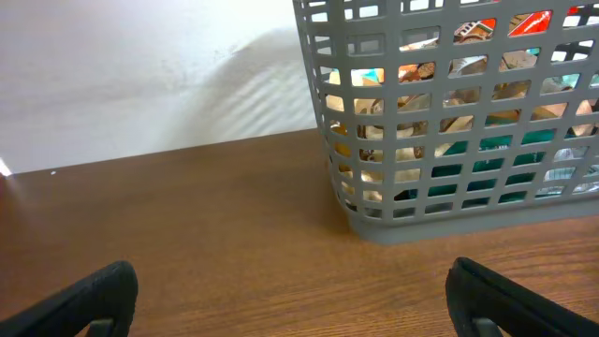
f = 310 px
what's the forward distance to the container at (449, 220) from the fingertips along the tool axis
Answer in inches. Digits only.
7

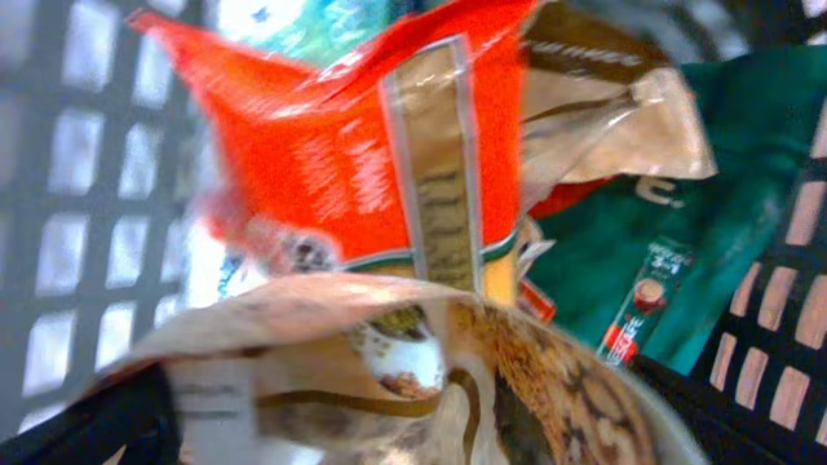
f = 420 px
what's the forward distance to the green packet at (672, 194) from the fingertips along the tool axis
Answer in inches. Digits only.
4

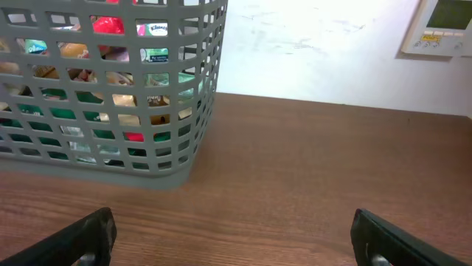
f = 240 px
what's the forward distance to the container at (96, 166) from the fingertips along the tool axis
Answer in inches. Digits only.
7

